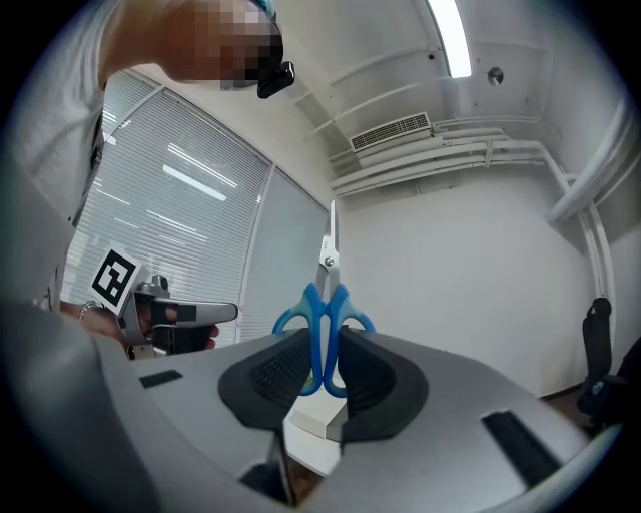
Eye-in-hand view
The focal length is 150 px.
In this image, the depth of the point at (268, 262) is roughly 3.6 feet.
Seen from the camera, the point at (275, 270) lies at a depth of 3.7 feet.
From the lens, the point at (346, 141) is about 6.3 feet away.
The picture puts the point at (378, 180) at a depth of 5.6 feet.
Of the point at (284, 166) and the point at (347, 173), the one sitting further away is the point at (347, 173).
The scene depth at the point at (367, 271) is 6.1 feet.
